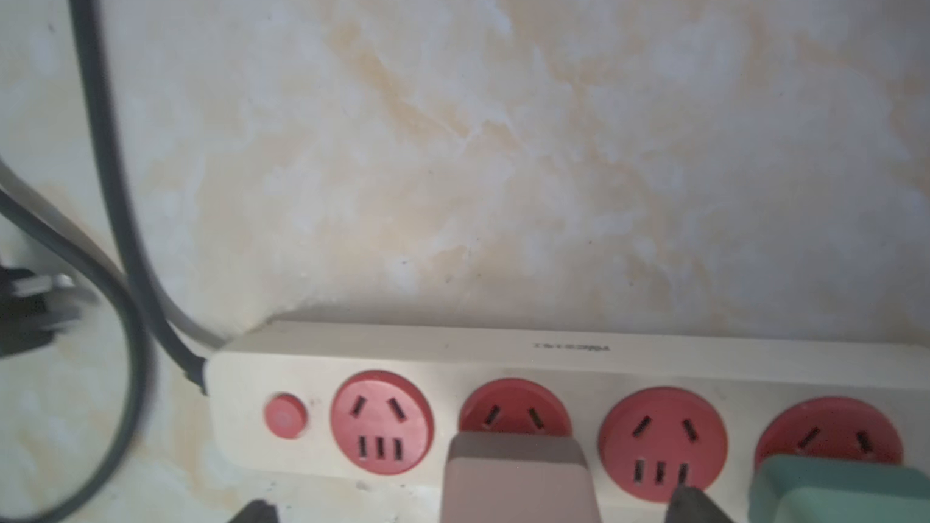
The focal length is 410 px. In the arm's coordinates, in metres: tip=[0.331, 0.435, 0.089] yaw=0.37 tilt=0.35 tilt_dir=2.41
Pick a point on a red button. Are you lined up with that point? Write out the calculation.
Red button: at (284, 413)
Going straight down, the gripper lands at: (468, 446)
Offset right in the picture ~ -0.069 m
Offset up in the picture ~ -0.004 m
Picture right, in the arm's axes = (cos(yaw), sin(yaw)) = (cos(0.37), sin(0.37)) = (0.932, 0.362)
Picture up, in the arm's axes = (-sin(yaw), cos(yaw)) = (-0.362, 0.932)
Move = offset right * picture right + offset up * picture up = -0.069 * (0.932, 0.362) + (-0.004) * (-0.362, 0.932) = (-0.063, -0.029) m
Goal = tip + move = (0.331, 0.435) + (-0.063, -0.029) = (0.268, 0.406) m
Length of the move = sqrt((-0.063)**2 + (-0.029)**2) = 0.069 m
Lined up (within 0.02 m)? 0.069 >= 0.02, so no
